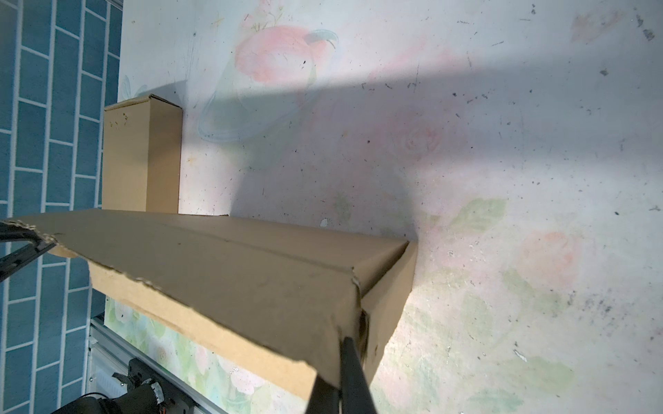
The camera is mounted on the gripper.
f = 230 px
- Looking at this photo, what's the depth of point [154, 27] in inches? Digits only.
= 18.5
- Less than 40in from the camera: is that where point [80, 291] is? Answer yes or no.
= yes
- Figure out whether point [571, 109] or point [388, 349] is nearer the camera.
= point [571, 109]
- Distance from camera to point [113, 72]: does it exceed 10in? Answer yes or no.
= yes
- Estimate the camera's range to point [462, 177]. Answer in inches. Digits only.
= 9.1
- Please tell me the depth of point [605, 23] as seen from the camera. Answer in inches. Digits only.
= 7.5
- Length of the straight line joining point [154, 27] and point [605, 23] in inches? Digits only.
= 26.8
